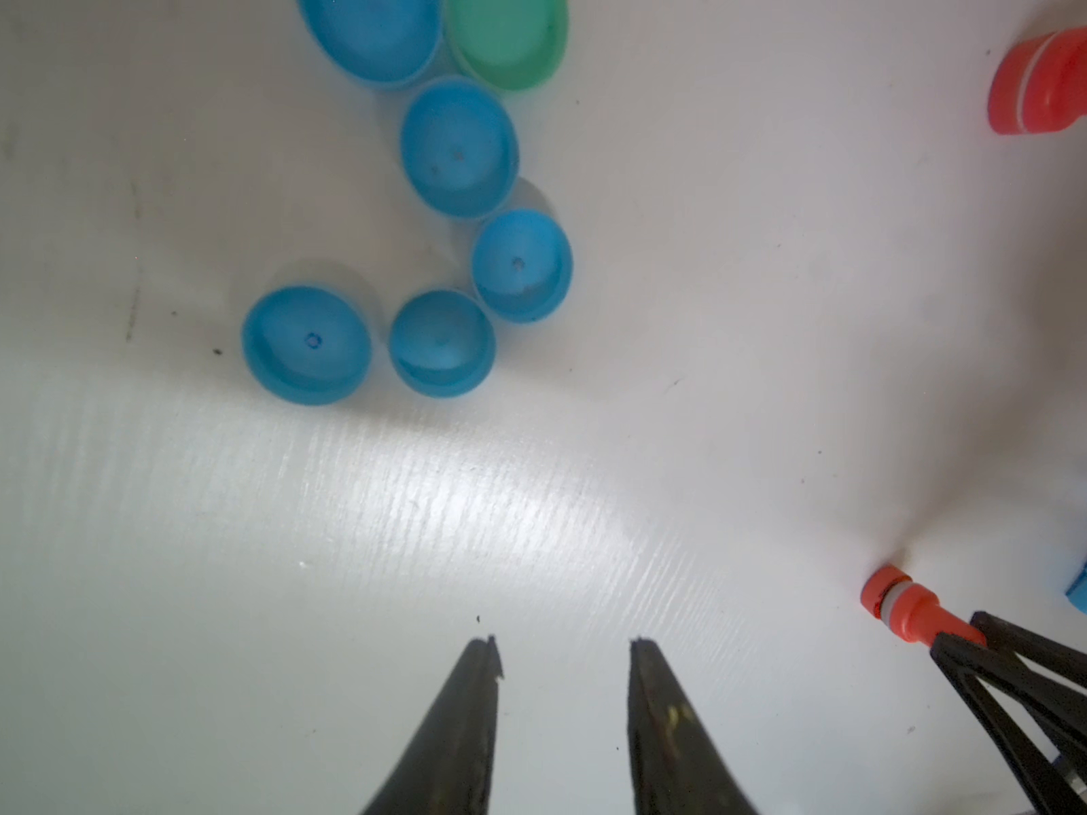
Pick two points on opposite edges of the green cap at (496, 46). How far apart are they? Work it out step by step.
Physical size ~ 2.5 cm
Opposite edges: (450, 46), (565, 46)
Apparent size = 565 - 450 = 115 px
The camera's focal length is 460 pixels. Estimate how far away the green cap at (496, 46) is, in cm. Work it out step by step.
Distance = focal length * physical size / apparent size = 460 * 2.5 / 115 = 10.0 cm
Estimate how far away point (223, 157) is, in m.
0.092
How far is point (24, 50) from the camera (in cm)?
7.9
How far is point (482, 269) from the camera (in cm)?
11.5
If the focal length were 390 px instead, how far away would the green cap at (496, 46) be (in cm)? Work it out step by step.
Distance = focal length * physical size / apparent size = 390 * 2.5 / 115 = 8.5 cm
